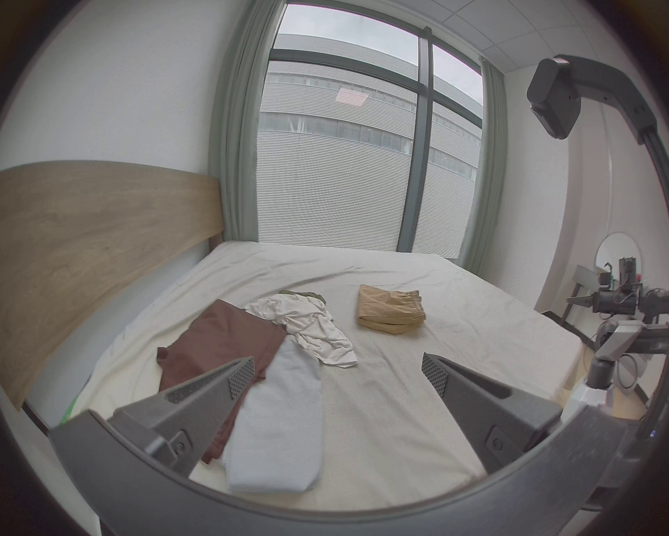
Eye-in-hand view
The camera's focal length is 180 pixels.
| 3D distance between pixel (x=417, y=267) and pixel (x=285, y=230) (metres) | 1.06 |
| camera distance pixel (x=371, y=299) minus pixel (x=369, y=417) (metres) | 0.35 |
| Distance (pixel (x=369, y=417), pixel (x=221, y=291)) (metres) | 0.63 |
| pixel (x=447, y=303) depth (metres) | 0.74 |
